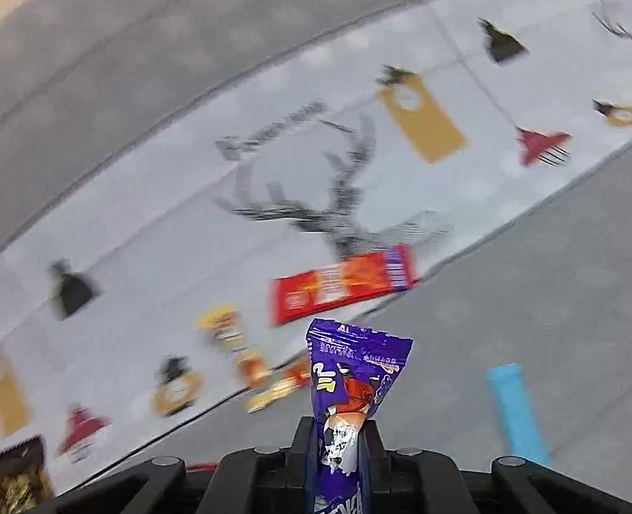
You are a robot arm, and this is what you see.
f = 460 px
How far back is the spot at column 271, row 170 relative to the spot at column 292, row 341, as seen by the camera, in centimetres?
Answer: 8.0
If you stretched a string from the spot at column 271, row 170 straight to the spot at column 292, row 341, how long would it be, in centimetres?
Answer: 19.3
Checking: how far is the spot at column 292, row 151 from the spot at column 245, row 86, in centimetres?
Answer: 9.4
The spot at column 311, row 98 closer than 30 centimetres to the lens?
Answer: No.
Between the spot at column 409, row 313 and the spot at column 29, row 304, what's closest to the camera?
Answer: spot at column 409, row 313
